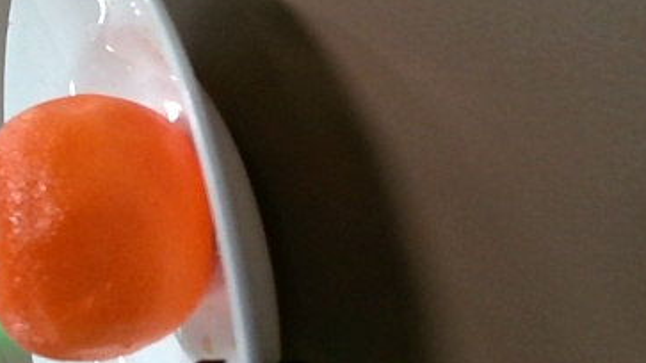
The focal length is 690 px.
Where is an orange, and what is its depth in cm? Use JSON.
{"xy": [89, 212], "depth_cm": 15.5}
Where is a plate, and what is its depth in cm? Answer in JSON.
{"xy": [89, 25], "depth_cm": 22.0}
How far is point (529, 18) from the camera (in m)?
0.11
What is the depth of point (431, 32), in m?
0.13
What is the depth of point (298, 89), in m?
0.16
